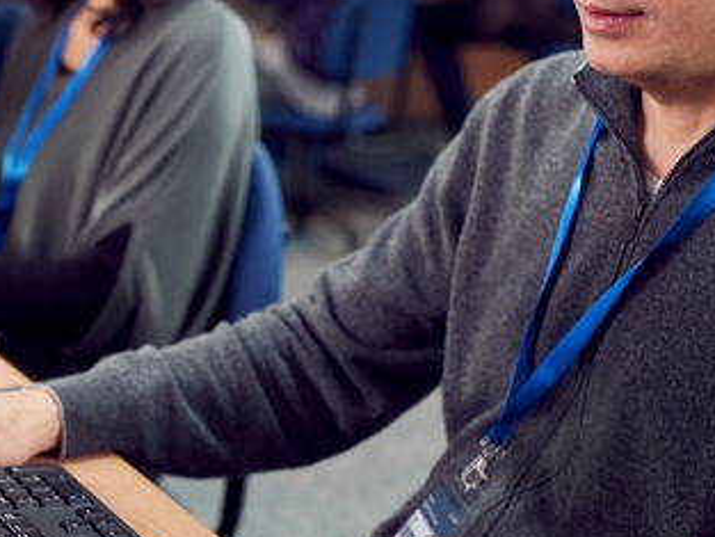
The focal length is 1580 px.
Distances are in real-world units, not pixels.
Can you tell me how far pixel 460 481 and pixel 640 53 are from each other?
1.13ft

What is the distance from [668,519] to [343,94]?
3609 millimetres

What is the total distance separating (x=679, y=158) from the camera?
1.11 metres

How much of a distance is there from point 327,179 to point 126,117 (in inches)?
147

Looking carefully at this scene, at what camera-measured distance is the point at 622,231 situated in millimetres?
1143

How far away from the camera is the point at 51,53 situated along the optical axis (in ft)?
6.47

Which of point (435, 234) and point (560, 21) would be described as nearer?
point (435, 234)

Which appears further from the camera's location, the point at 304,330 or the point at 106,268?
the point at 106,268

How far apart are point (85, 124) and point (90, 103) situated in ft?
0.08

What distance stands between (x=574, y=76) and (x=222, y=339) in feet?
1.25

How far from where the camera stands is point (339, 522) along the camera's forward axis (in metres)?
2.87

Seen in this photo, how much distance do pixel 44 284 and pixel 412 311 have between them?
54 centimetres

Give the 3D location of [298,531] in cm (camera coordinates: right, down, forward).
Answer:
(-11, 46, 281)

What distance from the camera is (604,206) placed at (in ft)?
3.83

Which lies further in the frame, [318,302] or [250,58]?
[250,58]

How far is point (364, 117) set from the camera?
15.3 ft

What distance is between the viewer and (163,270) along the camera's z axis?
5.63 feet

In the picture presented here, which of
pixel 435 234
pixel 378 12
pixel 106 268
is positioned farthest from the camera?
pixel 378 12

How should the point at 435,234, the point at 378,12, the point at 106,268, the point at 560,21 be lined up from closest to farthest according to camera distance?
the point at 435,234, the point at 106,268, the point at 378,12, the point at 560,21

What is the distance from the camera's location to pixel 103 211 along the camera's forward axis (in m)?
1.75

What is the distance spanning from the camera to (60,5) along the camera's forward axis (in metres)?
2.04

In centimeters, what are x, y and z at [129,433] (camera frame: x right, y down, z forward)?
(-18, 13, 126)

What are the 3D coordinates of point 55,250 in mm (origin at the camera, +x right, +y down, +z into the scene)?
(-361, -22, 1867)
